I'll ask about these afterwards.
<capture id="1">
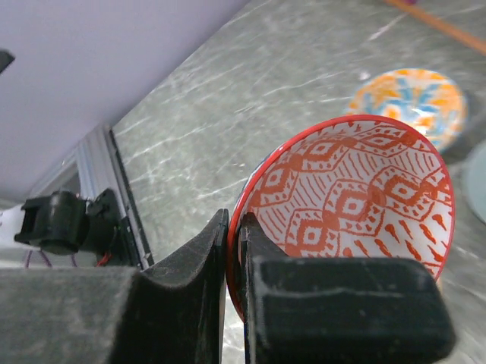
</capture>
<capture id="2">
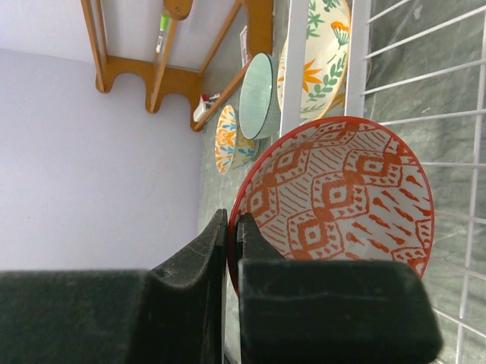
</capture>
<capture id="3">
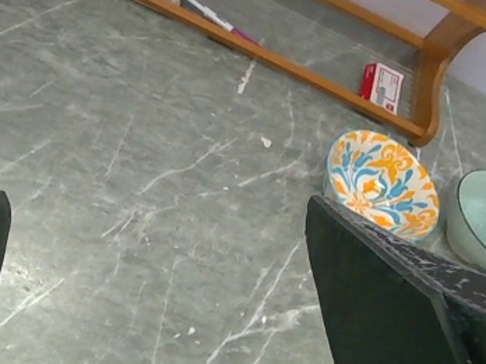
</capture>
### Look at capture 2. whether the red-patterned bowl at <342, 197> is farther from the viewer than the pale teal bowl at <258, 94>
no

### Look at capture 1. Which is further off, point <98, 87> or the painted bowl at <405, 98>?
point <98, 87>

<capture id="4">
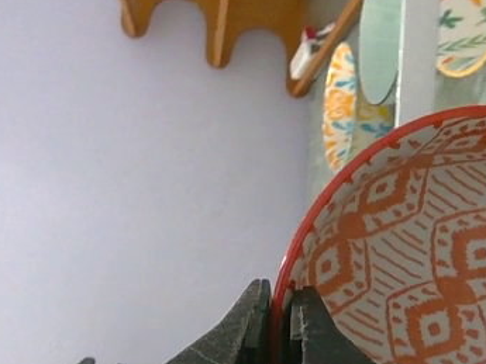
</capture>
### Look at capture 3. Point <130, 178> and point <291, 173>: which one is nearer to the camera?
point <130, 178>

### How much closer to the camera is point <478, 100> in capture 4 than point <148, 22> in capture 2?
33.4cm

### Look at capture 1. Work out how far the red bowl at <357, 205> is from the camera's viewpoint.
19.4cm

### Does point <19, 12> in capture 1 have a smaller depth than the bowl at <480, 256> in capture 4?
no

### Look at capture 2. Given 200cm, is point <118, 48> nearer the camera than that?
yes

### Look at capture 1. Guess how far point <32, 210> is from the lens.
43.5cm

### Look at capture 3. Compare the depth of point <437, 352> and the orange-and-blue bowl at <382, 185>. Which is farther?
the orange-and-blue bowl at <382, 185>

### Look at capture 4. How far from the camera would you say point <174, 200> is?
95.6cm

